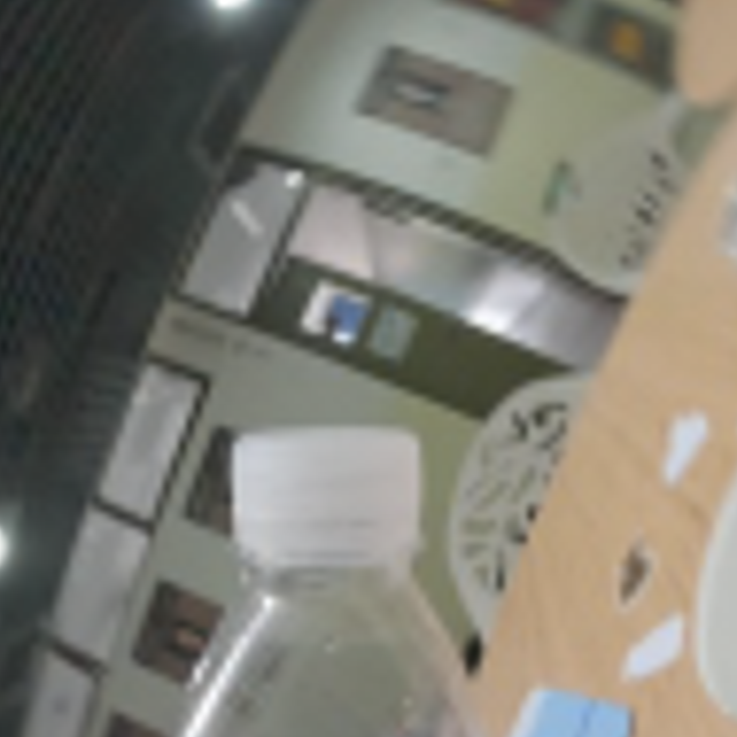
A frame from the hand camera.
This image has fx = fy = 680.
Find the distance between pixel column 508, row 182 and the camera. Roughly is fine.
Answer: 17ft
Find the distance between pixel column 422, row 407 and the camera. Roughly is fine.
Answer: 16ft
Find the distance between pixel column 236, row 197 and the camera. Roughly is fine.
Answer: 18ft
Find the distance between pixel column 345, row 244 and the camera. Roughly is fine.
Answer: 17ft
